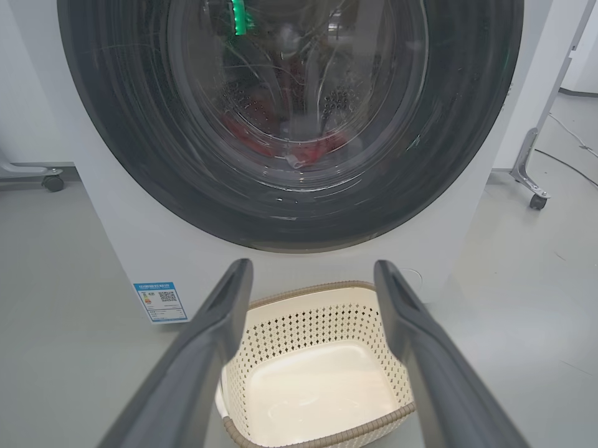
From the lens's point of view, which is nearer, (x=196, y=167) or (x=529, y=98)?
(x=196, y=167)

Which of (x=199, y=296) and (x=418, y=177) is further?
(x=199, y=296)

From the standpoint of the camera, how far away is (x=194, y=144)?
1.267 ft

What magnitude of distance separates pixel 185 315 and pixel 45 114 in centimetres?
78.3

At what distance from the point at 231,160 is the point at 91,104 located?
0.507 feet

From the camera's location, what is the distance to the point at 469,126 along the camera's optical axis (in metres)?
0.349

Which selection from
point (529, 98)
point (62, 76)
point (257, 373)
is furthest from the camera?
point (529, 98)

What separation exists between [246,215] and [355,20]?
0.887 feet

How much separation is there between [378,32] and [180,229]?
36.8 cm

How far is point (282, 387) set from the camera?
1.531ft

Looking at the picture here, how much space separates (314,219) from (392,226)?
0.359 ft

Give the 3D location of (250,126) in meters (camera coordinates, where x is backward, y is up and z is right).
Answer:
(-0.412, 0.128, -0.064)

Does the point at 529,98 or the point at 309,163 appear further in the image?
the point at 529,98

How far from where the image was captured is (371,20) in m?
0.350

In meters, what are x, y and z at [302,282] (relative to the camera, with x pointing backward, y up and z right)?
(-0.495, -0.096, 0.006)

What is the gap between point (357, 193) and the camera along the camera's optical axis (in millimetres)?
407

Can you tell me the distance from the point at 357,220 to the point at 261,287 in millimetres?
184

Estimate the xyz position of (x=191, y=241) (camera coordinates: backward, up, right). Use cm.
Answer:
(-46.9, -2.6, -16.1)

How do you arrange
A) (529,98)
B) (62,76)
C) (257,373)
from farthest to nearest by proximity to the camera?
(529,98) > (257,373) > (62,76)

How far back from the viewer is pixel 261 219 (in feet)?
1.375

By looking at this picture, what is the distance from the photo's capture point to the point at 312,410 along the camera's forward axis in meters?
0.438

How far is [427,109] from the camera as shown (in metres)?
0.359

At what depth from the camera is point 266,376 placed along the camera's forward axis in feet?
1.576
